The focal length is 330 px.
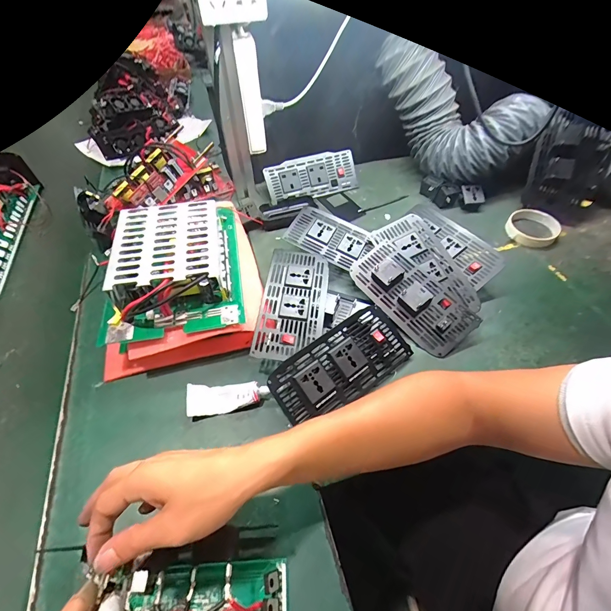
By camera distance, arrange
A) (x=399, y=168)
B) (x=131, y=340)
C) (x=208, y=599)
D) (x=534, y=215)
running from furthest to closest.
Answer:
(x=399, y=168)
(x=534, y=215)
(x=131, y=340)
(x=208, y=599)

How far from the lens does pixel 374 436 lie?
30.8 centimetres

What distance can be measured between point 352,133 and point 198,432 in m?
0.65

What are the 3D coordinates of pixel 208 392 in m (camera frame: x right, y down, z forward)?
(-0.122, 0.111, 0.424)

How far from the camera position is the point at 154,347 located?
0.43 m

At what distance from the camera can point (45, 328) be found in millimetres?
520

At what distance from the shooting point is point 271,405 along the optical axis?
42.7cm

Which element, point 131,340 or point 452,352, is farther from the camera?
point 452,352

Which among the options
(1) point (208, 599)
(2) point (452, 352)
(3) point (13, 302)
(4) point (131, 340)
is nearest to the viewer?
(1) point (208, 599)

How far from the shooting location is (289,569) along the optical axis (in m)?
0.33

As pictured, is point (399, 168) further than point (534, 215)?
Yes

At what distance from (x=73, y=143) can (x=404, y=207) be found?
0.82 m

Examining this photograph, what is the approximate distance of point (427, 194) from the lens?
0.67m

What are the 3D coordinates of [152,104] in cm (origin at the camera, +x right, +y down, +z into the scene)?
(-38.9, -51.0, 84.9)

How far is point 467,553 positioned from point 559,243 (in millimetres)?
518

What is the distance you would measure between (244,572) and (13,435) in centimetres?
32.7

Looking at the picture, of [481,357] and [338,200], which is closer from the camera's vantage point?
[481,357]

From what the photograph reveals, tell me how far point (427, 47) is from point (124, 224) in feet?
1.95

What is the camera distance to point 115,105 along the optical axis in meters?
0.78

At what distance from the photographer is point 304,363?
421 millimetres

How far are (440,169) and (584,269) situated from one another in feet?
0.98

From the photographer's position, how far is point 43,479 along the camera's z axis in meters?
0.38

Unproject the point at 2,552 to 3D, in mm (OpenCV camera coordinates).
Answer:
(-311, 253, 343)
